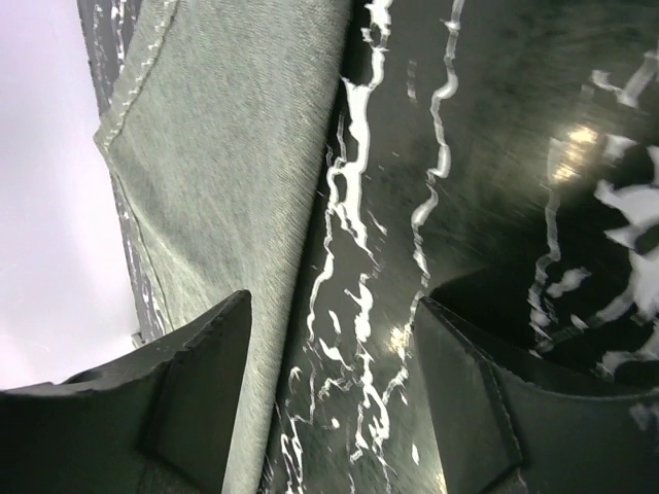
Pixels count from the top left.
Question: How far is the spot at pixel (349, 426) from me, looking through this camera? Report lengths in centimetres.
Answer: Depth: 21.5 cm.

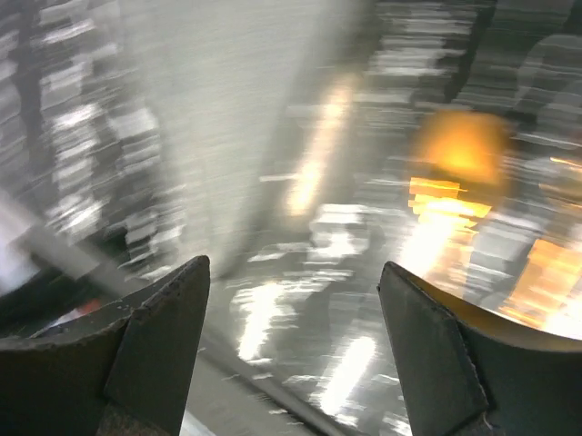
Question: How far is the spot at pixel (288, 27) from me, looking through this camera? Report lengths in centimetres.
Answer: Depth: 23.3 cm.

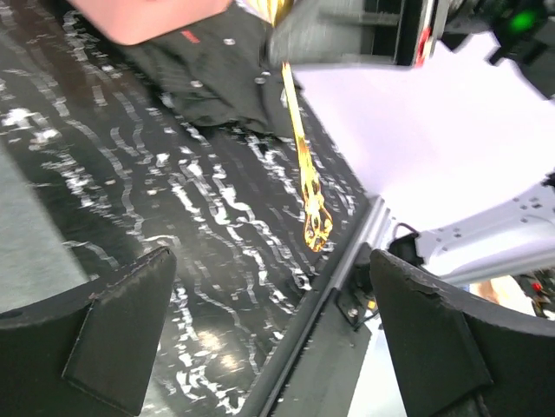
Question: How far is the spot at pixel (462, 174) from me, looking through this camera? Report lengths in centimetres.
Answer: Depth: 78.2 cm.

